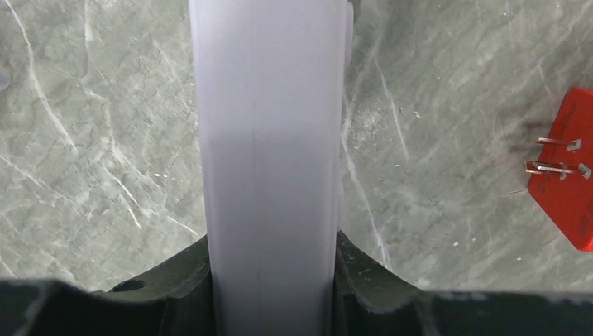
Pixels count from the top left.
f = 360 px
- What's the camera depth reading for pixel <65, 60>?
a. 0.429 m
b. 0.273 m
c. 0.111 m
d. 0.174 m
- d
- Pixel <497, 213> and pixel <540, 6>: distance?
a. 0.111 m
b. 0.890 m
c. 0.444 m
d. 0.222 m
- a
- Does the gap between the lens and pixel <485, 31> exceed 0.3 m?
a. Yes
b. No
- b
- Pick the nearer of pixel <540, 6> and pixel <497, 213>.
a. pixel <497, 213>
b. pixel <540, 6>
- b
- Tell me which of pixel <409, 76> and pixel <269, 208> sits nearer to the lens.
a. pixel <269, 208>
b. pixel <409, 76>
- a
- i need the depth for pixel <305, 327>
a. 0.050 m
b. 0.089 m
c. 0.028 m
d. 0.159 m
- b
- how far apart pixel <485, 31> and pixel <65, 60>
a. 0.201 m
b. 0.019 m
c. 0.042 m
d. 0.092 m
- a
